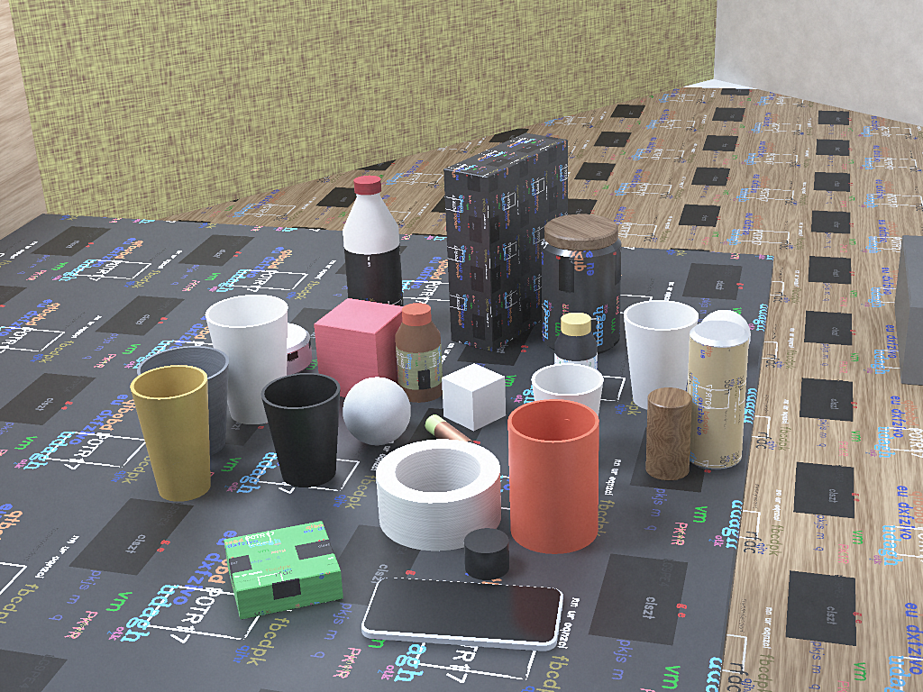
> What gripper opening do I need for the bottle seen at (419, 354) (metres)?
0.05
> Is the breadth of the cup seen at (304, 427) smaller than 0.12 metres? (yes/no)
Yes.
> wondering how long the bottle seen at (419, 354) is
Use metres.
0.10
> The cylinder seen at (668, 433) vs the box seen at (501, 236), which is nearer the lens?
cylinder
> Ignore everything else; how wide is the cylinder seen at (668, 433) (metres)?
0.04
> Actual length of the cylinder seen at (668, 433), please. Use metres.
0.09
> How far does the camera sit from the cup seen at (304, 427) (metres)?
1.19
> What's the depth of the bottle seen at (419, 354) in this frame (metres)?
1.35
